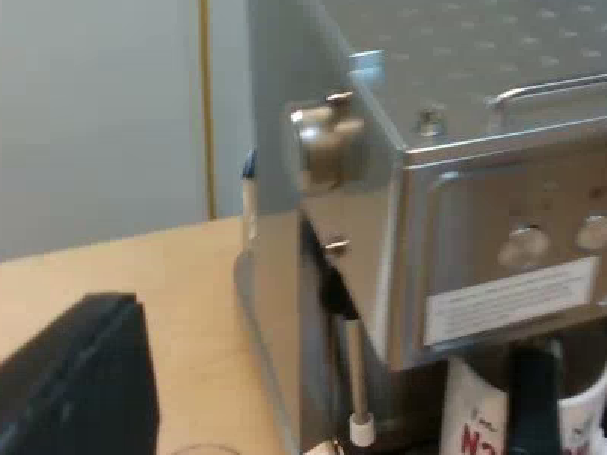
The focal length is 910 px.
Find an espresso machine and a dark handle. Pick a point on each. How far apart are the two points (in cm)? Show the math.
Espresso machine: at (509, 59), depth ≈ 34.0 cm
Dark handle: at (530, 422), depth ≈ 35.7 cm
Difference across the image ≈ 14.0 cm
Depth difference = 35.7 - 34.0 = 1.7 cm
Straight-line distance = √(difference across the image² + depth difference²) = √(14.0² + 1.7²) = 14.1 cm
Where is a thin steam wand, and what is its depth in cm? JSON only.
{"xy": [355, 362], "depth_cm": 46.1}
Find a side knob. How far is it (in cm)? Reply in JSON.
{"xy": [325, 142], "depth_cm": 35.4}
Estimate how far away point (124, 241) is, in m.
0.73
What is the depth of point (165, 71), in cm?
103.3
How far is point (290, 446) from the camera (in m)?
0.53
